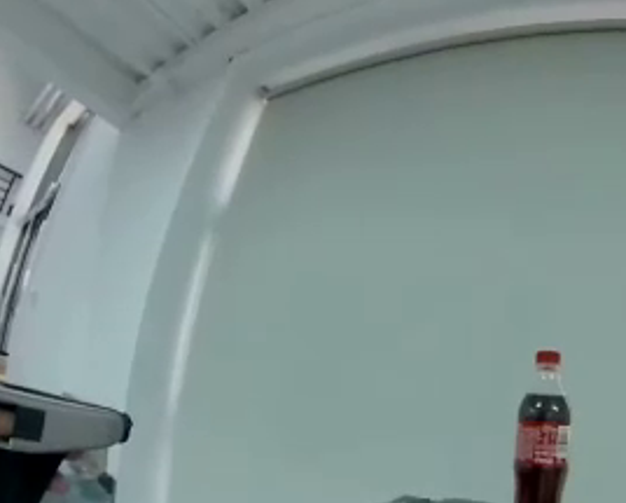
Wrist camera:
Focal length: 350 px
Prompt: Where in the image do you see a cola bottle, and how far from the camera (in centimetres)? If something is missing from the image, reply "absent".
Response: (540, 438), 25.7 cm

